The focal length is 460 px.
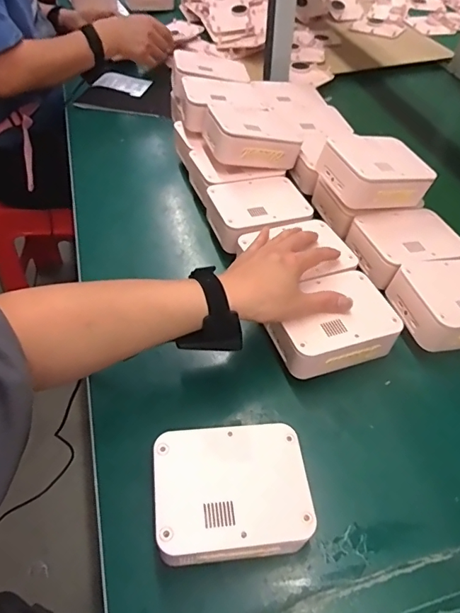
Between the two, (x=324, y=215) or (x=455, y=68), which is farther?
(x=455, y=68)

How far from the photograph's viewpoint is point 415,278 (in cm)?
50.2

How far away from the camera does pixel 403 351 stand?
511 millimetres

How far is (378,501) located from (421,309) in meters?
0.198

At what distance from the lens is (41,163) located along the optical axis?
1039 millimetres

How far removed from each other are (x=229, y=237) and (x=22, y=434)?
344 mm

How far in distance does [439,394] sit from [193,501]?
28.3cm

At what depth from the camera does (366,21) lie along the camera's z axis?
1159 millimetres

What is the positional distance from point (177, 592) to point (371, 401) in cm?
25.7

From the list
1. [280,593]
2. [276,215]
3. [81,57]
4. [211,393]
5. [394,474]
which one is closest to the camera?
[280,593]

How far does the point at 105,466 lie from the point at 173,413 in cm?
8.4

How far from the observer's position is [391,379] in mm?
493

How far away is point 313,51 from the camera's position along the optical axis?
40.63 inches

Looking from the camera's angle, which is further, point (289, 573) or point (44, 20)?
point (44, 20)

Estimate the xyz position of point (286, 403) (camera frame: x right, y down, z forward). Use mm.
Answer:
(60, 102, 480)

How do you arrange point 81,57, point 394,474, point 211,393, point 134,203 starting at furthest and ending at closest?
1. point 81,57
2. point 134,203
3. point 211,393
4. point 394,474

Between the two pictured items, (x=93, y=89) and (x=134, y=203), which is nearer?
(x=134, y=203)

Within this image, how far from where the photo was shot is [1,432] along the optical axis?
323mm

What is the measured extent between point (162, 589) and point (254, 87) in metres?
0.742

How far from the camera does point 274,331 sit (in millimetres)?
509

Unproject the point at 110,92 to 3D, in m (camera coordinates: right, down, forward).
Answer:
(-0.249, -0.446, 0.951)

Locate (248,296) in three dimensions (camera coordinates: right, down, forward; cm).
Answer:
(1.8, -0.9, 44.3)

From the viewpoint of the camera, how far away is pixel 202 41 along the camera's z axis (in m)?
1.062
